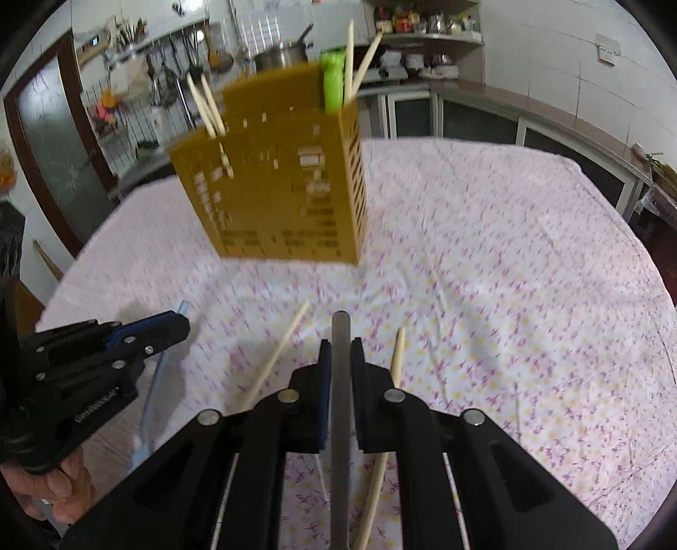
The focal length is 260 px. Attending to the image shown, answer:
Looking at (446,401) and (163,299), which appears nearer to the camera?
(446,401)

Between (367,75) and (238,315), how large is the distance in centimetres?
122.1

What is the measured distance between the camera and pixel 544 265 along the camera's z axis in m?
0.189

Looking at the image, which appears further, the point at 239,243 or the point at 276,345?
the point at 239,243

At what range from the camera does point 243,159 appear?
0.170 meters

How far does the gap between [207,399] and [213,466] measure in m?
0.132

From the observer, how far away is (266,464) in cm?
4.9

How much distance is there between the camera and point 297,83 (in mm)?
182

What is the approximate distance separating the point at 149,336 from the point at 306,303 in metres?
0.120

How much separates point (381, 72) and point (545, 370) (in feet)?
4.320

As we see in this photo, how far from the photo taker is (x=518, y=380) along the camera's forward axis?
13.4cm

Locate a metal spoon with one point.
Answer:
(340, 380)

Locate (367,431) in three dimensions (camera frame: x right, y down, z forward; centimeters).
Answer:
(0.9, 4.6, 6.8)

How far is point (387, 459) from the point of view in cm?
12.2

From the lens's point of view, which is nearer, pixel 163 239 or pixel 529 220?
pixel 529 220

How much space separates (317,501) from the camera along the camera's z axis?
0.108m

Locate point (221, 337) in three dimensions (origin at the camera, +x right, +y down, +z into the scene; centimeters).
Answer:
(-9.6, 4.8, 19.2)

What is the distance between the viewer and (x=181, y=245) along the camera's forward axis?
0.938 feet
